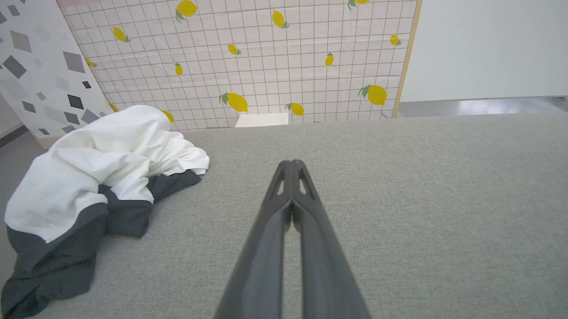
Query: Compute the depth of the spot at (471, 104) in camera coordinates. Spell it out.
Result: One hundred eleven centimetres
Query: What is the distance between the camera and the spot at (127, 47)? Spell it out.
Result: Eighty-one centimetres
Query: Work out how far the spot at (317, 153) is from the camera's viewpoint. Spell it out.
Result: Thirty-five centimetres
